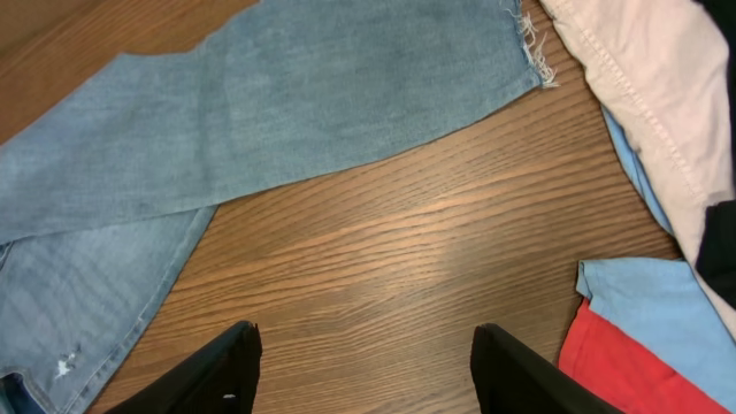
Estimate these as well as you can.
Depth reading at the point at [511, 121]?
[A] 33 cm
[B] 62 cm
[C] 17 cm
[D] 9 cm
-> [A] 33 cm
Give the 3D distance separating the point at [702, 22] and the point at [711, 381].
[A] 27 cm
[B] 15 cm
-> [A] 27 cm
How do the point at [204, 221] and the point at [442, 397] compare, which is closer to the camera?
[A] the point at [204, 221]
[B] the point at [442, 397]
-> [B] the point at [442, 397]
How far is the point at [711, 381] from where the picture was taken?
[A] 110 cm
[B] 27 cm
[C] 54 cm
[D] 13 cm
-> [B] 27 cm
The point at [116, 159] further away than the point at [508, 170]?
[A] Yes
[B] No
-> [A] Yes
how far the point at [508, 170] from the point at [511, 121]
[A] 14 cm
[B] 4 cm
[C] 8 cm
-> [B] 4 cm
